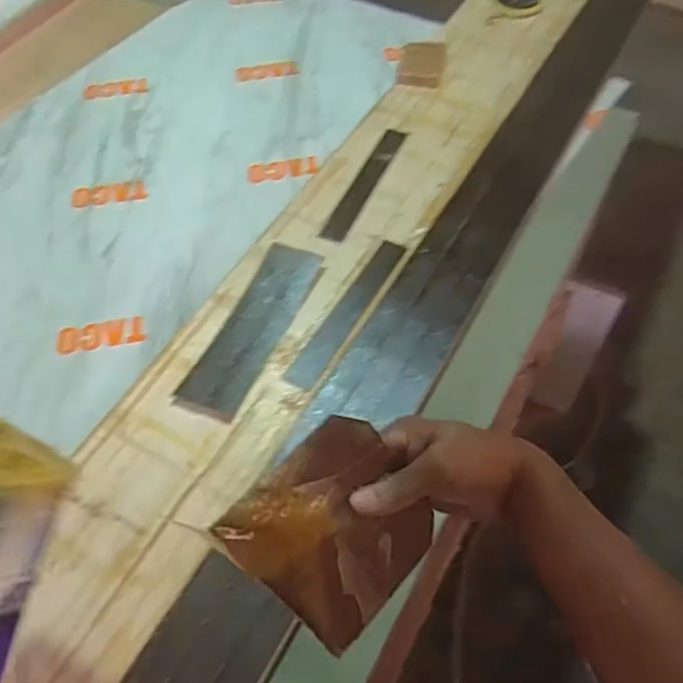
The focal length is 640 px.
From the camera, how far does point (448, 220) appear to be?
915 millimetres

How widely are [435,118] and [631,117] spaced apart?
315 millimetres

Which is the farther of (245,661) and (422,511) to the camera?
(245,661)

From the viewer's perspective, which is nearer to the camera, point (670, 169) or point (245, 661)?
point (245, 661)

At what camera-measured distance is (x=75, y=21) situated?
131.9 cm

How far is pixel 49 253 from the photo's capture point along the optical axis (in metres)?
0.94

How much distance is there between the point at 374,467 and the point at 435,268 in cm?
45.1

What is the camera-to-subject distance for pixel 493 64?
1.17m

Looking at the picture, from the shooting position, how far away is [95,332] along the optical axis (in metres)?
0.84

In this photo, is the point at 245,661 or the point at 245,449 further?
the point at 245,449

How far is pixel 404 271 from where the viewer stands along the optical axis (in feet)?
2.80

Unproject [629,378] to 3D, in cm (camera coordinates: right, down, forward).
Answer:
(86.1, 10.9, 192.2)

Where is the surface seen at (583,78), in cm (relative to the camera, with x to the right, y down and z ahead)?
(42.5, -46.3, 113.3)

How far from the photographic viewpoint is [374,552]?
1.551ft

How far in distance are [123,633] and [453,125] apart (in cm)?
86.0

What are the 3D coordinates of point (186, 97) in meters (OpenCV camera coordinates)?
(-0.287, -0.452, 1.191)

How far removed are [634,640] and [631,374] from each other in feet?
5.53

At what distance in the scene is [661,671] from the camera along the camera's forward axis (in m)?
0.37

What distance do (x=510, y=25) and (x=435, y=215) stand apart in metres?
0.55

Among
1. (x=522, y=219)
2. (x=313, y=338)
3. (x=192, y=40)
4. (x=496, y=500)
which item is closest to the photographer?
(x=496, y=500)

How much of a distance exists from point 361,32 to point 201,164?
0.46 m

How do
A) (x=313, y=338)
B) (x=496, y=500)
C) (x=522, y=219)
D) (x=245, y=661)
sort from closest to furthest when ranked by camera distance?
1. (x=496, y=500)
2. (x=245, y=661)
3. (x=313, y=338)
4. (x=522, y=219)

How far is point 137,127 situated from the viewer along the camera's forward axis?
1.09 m
